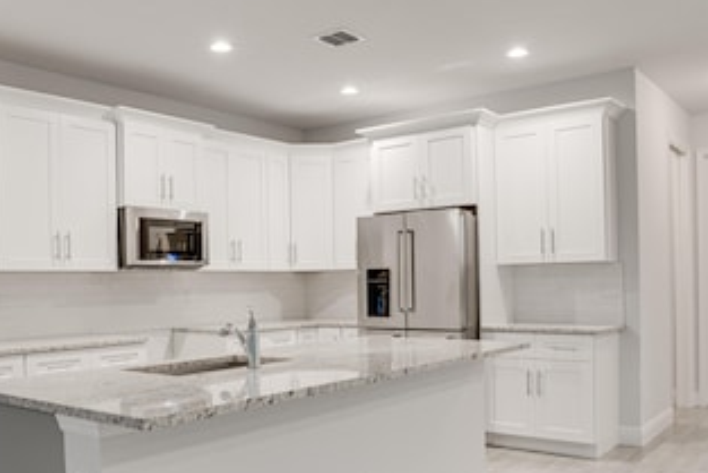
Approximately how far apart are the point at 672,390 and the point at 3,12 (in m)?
6.07

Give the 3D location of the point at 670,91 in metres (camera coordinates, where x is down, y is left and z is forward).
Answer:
(-1.16, -2.56, 6.43)

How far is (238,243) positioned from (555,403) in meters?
2.79

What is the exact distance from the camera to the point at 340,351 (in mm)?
3590

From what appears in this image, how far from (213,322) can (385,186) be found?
1.85 metres

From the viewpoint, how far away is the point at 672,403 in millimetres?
6585

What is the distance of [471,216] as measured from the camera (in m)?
5.84

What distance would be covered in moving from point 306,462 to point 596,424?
294 centimetres

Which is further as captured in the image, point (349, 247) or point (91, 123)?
point (349, 247)

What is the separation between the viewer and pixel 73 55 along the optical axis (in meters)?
4.85

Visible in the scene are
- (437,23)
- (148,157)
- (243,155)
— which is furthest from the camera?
(243,155)

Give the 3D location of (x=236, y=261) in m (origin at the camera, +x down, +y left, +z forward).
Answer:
(0.22, 0.99, 6.20)

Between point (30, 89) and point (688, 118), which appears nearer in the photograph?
point (30, 89)

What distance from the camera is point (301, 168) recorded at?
6.78 meters

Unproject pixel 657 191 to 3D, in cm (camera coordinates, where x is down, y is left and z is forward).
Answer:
(-33, -236, 611)

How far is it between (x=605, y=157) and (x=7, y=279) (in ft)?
13.7

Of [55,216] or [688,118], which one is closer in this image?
[55,216]

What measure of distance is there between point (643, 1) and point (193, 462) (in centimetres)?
347

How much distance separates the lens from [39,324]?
195 inches

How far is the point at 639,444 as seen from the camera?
5.45 metres

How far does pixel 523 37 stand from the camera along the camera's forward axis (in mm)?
4836

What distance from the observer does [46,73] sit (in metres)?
5.19

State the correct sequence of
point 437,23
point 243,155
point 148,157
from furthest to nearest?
point 243,155 → point 148,157 → point 437,23
